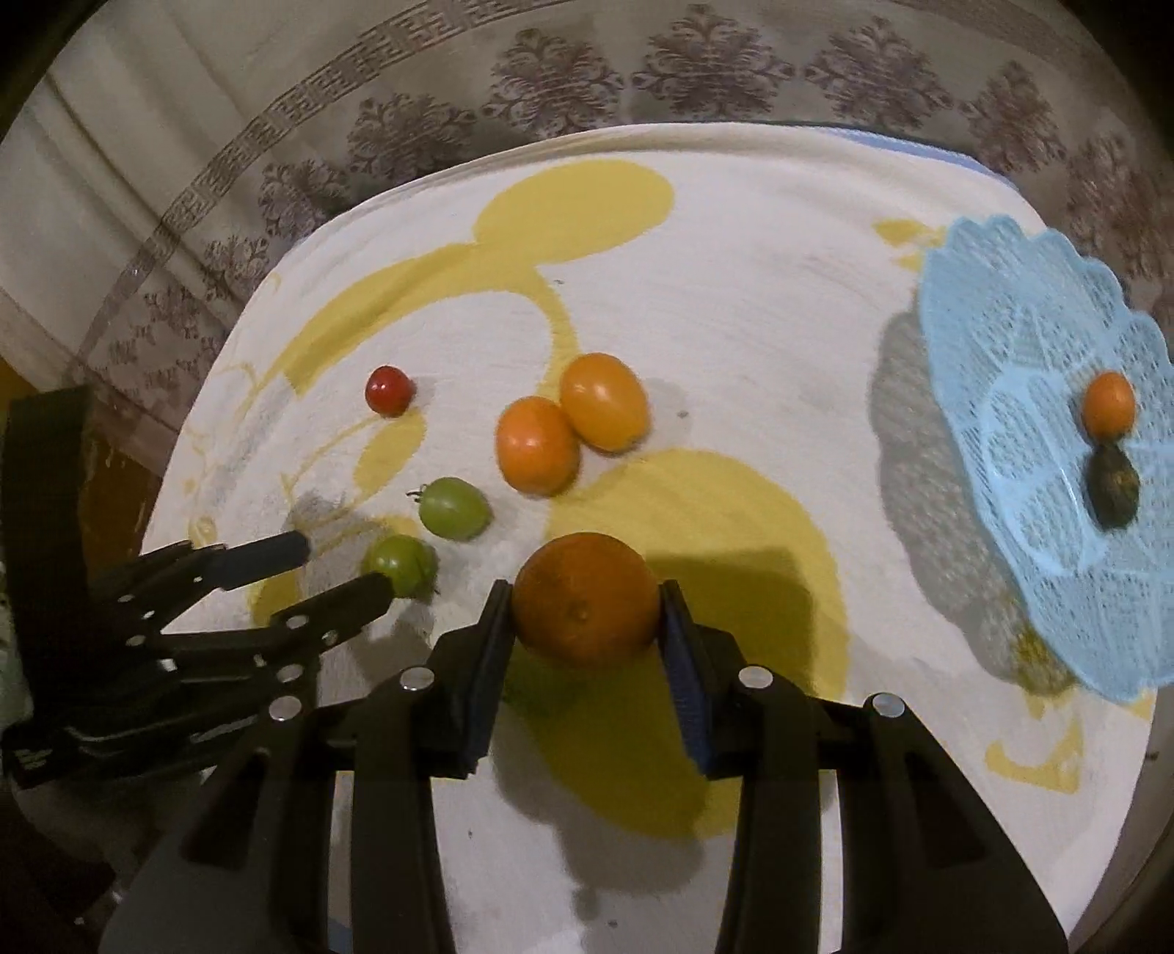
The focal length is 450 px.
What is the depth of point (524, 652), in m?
0.177
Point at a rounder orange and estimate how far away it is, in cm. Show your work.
Position in the image: (601, 395)
Edge pixels: (578, 357), (631, 445)
Size in the image = sqrt((631 - 578)^2 + (445 - 357)^2) = 103 px
True size: about 4.3 cm
Depth = focal length * true size / size in the image = 450 * 4.3 / 103 = 18.8 cm
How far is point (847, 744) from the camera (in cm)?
6.3
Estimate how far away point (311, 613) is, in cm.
12.6
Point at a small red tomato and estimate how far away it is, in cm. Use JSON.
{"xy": [389, 389], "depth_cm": 23.4}
